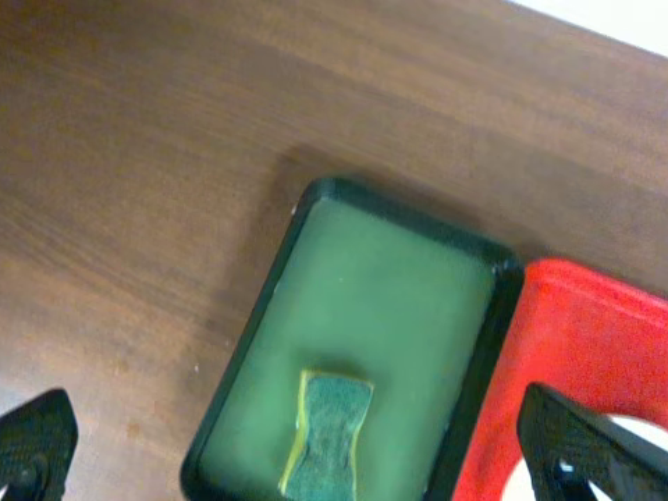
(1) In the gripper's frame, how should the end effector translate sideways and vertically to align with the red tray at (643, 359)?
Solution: 29.4 cm right, then 17.9 cm down
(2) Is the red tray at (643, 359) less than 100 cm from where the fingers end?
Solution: yes
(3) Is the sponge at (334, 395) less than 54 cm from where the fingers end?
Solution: yes
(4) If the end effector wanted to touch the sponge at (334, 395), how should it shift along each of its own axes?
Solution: 2.7 cm right, then 17.7 cm down, then 18.9 cm forward
